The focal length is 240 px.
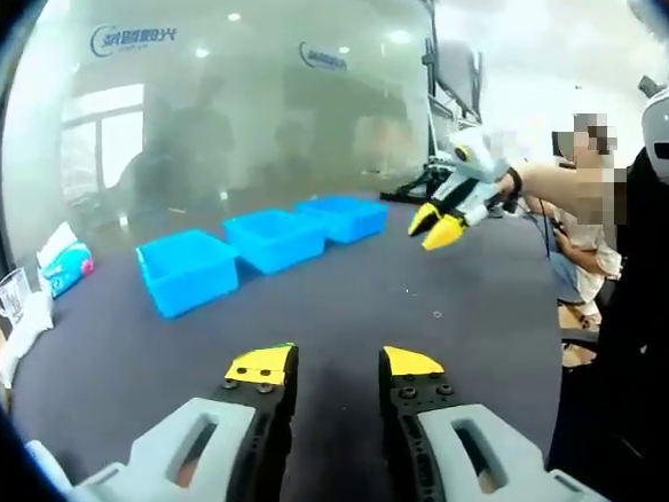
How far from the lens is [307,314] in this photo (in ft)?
0.81

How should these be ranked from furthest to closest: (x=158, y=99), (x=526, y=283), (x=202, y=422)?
(x=158, y=99)
(x=526, y=283)
(x=202, y=422)

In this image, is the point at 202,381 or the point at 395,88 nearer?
the point at 202,381

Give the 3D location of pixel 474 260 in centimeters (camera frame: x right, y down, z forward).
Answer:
(22.8, 1.7, 35.0)

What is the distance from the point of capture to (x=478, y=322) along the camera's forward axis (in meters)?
0.21

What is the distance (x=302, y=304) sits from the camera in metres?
0.27

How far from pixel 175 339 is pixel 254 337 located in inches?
3.44

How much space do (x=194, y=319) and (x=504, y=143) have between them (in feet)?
1.42

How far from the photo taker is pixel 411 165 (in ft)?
3.90

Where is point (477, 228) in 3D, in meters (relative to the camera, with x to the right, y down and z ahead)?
(0.338, -0.052, 0.506)

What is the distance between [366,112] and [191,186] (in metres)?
0.71

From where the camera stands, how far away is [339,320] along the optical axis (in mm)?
237

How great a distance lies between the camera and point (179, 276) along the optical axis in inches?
8.78

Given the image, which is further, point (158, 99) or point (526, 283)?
point (158, 99)

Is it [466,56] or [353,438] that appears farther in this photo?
[466,56]

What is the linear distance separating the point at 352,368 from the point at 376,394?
32 mm

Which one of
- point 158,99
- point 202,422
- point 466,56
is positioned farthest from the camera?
point 466,56

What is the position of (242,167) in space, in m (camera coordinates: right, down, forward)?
(-0.247, -0.220, 0.590)

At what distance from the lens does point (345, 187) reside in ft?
2.90

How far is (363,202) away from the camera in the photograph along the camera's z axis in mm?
514

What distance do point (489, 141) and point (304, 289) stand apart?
0.30m

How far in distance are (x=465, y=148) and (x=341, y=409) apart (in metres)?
0.31

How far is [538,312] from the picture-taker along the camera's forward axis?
0.21 m
